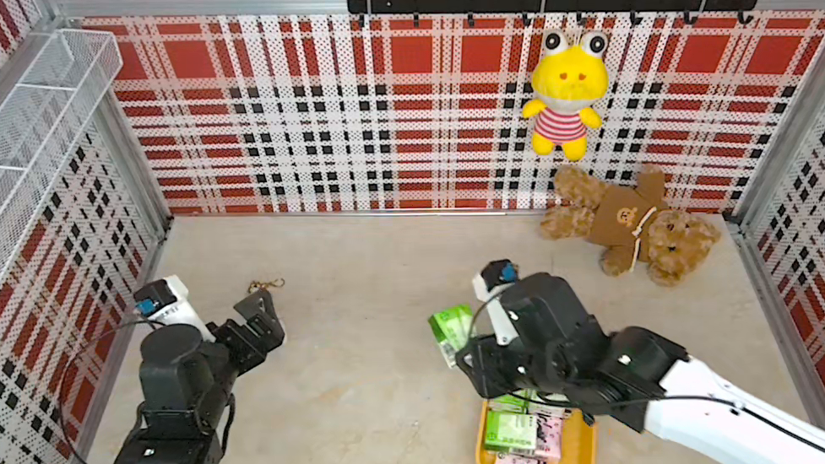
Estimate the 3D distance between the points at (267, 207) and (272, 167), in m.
0.109
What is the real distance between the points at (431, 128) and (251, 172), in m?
0.367
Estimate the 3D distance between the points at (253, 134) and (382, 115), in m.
0.242
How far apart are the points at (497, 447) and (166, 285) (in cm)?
49.7
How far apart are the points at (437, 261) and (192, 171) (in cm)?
50.9
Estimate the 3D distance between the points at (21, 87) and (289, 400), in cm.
56.7
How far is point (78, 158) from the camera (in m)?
1.007
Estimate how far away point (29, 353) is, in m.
0.875
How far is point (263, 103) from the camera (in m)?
1.088
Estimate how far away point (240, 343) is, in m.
0.698
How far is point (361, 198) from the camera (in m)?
1.280
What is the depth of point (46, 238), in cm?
92.2
